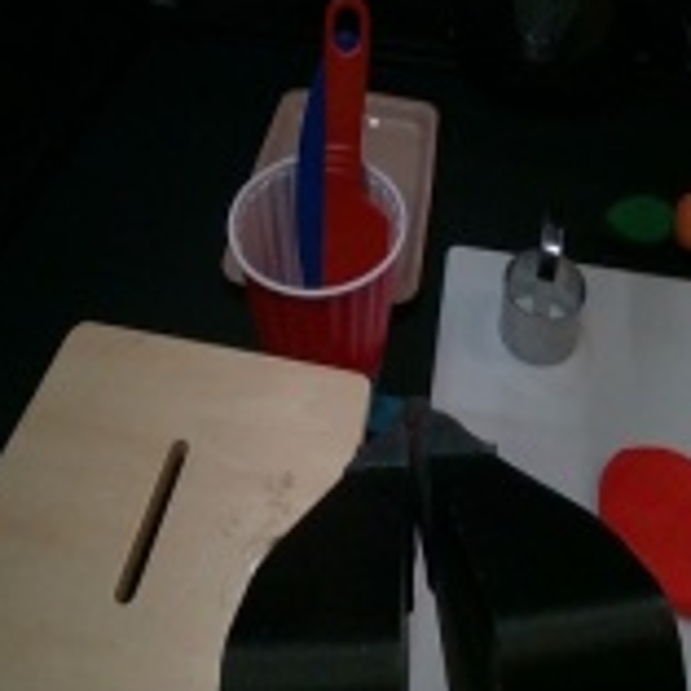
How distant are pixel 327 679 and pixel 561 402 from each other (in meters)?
0.374

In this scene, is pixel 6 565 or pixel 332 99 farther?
pixel 332 99

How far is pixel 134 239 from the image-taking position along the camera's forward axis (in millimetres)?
534

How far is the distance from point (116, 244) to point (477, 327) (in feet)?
0.903

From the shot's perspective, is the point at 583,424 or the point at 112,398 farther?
the point at 583,424

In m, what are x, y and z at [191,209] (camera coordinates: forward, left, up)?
(0.551, 0.120, 0.080)

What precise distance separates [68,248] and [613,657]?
52.3 centimetres

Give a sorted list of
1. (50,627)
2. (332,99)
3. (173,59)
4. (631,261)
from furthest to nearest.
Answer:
(173,59)
(631,261)
(332,99)
(50,627)

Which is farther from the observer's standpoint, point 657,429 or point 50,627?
point 657,429

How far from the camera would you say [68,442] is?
28.5 centimetres

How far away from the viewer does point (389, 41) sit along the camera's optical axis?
66.8 cm

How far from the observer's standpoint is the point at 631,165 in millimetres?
557

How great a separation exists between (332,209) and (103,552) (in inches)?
7.38

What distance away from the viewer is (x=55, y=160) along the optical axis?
0.589 metres

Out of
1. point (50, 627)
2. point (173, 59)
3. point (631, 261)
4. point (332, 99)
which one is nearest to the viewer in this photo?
point (50, 627)

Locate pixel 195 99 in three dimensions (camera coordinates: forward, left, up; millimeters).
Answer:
(637, 136, 169)

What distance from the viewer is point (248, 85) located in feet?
2.124

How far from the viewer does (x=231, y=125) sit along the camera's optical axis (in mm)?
612

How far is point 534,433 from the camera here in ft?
1.342

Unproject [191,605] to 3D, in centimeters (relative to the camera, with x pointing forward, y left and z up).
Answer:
(24.5, 5.3, -6.8)

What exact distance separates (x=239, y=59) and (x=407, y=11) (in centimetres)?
17.4

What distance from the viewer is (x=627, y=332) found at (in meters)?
0.451

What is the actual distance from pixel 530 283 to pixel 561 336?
0.033 meters
